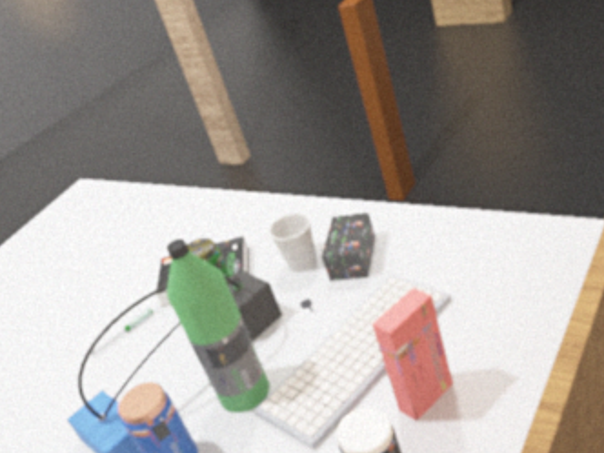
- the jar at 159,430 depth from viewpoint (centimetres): 107.9
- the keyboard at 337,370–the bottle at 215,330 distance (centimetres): 21.7
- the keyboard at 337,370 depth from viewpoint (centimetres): 120.3
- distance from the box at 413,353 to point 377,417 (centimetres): 12.5
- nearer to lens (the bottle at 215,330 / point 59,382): bottle at 215,330
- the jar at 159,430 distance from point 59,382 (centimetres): 40.4
